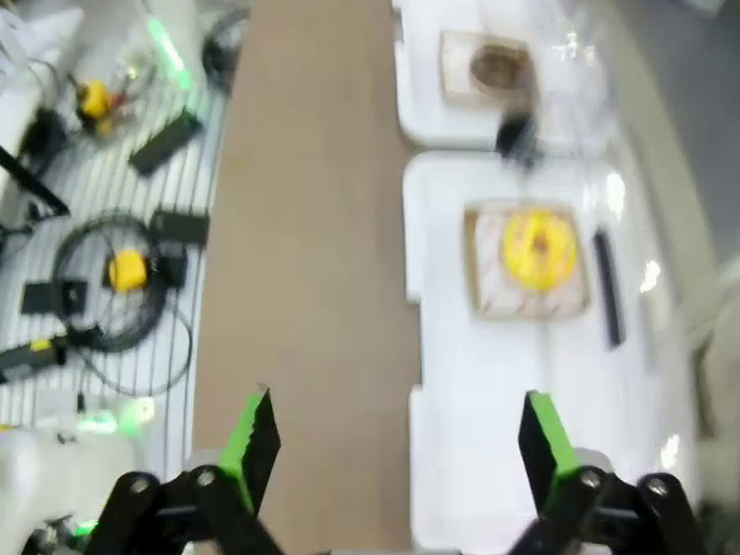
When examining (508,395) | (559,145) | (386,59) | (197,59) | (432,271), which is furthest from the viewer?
(197,59)

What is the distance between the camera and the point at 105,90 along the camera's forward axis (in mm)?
737

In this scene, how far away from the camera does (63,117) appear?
29.37 inches

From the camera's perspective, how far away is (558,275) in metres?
0.49

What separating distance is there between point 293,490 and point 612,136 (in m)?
0.65

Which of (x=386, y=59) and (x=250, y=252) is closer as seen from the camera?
(x=250, y=252)

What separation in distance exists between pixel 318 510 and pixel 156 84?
0.81 meters

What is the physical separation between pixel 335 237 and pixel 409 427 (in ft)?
0.78

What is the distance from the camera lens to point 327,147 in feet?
1.91

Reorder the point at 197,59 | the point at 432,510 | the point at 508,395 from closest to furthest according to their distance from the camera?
the point at 432,510 < the point at 508,395 < the point at 197,59

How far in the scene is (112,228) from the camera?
0.67 meters

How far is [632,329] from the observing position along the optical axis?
49.7cm

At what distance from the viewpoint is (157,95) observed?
78.6 cm

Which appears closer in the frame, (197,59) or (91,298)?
(91,298)

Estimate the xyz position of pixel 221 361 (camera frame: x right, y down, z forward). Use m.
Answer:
(-0.168, 0.094, 0.485)

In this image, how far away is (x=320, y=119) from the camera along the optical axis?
0.60 metres

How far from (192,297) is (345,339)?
0.978 ft

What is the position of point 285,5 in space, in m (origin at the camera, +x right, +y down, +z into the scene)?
(-0.150, -0.476, 0.682)

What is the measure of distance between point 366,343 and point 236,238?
0.20 meters

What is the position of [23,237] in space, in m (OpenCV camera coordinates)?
(-0.666, -0.077, 0.683)

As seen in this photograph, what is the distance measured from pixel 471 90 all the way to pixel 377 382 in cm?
42.1

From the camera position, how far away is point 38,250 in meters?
0.68

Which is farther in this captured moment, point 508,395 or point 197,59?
point 197,59
